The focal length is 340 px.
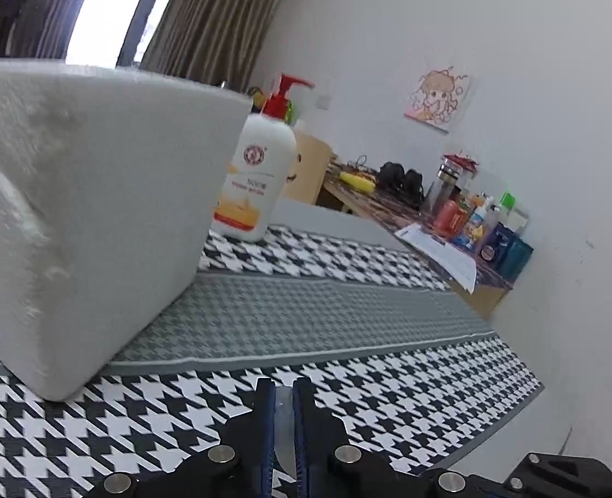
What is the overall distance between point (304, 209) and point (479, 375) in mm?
402

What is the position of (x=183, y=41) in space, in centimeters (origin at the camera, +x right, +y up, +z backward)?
(-115.7, 214.5, -277.3)

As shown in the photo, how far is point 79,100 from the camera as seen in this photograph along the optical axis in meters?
0.08

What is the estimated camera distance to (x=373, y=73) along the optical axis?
1746mm

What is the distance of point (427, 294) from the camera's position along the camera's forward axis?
505 millimetres

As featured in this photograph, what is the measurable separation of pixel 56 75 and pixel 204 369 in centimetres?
18.8

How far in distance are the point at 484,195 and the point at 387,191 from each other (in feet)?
1.27

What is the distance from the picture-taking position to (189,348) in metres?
0.21

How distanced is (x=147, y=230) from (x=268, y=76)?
3204mm

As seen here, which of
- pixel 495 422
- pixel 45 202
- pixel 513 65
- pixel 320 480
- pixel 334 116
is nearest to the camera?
pixel 320 480

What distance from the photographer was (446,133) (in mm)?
1334

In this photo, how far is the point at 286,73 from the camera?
2.62 m

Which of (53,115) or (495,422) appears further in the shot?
(495,422)

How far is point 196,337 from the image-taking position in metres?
0.23

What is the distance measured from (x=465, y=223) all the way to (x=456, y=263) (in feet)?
1.34

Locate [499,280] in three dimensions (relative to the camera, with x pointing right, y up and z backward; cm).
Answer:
(60.0, -7.5, -92.2)

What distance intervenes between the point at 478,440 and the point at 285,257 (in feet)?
0.96

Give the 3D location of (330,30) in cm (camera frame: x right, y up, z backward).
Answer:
(20.8, 166.9, -216.7)

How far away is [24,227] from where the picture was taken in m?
0.09

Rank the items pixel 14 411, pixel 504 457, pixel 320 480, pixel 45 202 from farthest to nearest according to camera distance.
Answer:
pixel 504 457
pixel 14 411
pixel 45 202
pixel 320 480

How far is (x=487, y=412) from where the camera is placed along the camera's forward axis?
0.29 metres

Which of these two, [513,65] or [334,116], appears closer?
[513,65]

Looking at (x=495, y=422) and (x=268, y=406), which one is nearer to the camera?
(x=268, y=406)
